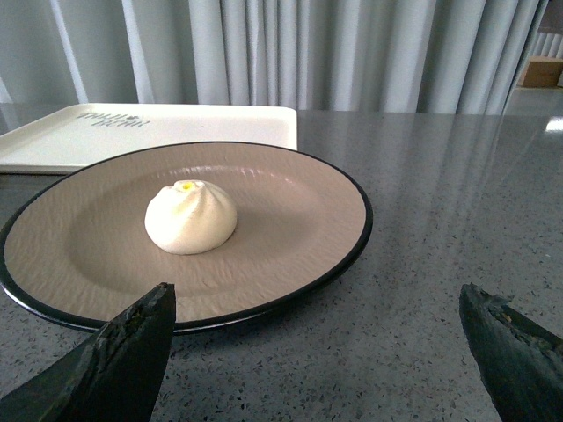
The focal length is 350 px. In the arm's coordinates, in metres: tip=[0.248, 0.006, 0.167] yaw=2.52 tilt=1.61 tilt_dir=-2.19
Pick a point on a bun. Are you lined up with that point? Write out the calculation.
Bun: at (191, 217)
Going straight down, the gripper lands: below the picture
Offset right in the picture ≈ -0.063 m
Offset up in the picture ≈ 0.107 m
Picture right, in the arm's axes = (cos(yaw), sin(yaw)) = (cos(2.52), sin(2.52)) = (-0.813, 0.582)
Picture up, in the arm's axes = (-sin(yaw), cos(yaw)) = (-0.582, -0.813)
Move = offset right × picture right + offset up × picture up = -0.063 × (-0.813, 0.582) + 0.107 × (-0.582, -0.813) = (-0.011, -0.124) m
New position = tip + move = (0.248, 0.006) + (-0.011, -0.124) = (0.237, -0.118) m
Length of the move = √((-0.011)² + (-0.124)²) = 0.124 m
Lined up (within 0.02 m)? 0.124 ≥ 0.02, so no
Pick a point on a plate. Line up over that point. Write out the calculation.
Plate: at (290, 202)
Going straight down, the gripper lands: below the picture
Offset right in the picture ≈ -0.003 m
Offset up in the picture ≈ 0.167 m
Picture right, in the arm's axes = (cos(yaw), sin(yaw)) = (cos(2.52), sin(2.52)) = (-0.813, 0.582)
Picture up, in the arm's axes = (-sin(yaw), cos(yaw)) = (-0.582, -0.813)
Move = offset right × picture right + offset up × picture up = -0.003 × (-0.813, 0.582) + 0.167 × (-0.582, -0.813) = (-0.095, -0.138) m
New position = tip + move = (0.248, 0.006) + (-0.095, -0.138) = (0.153, -0.132) m
Length of the move = √((-0.095)² + (-0.138)²) = 0.168 m
Lined up before the move (within 0.02 m)? 0.168 ≥ 0.02, so no
